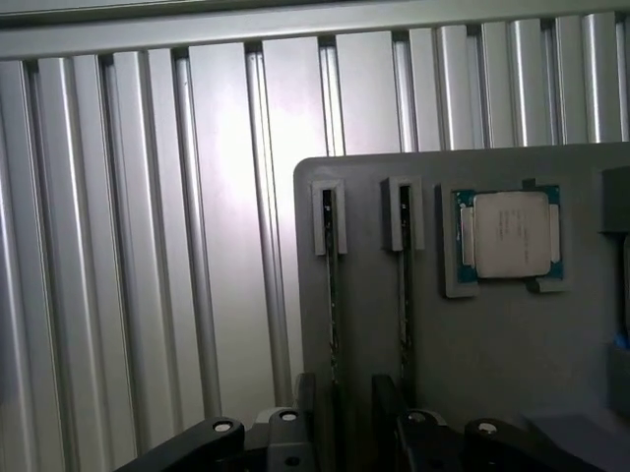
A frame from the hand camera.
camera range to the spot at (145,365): 212 millimeters.
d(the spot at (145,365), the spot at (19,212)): 108 millimeters.
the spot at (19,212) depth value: 208 millimeters.
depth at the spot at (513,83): 210 millimeters.
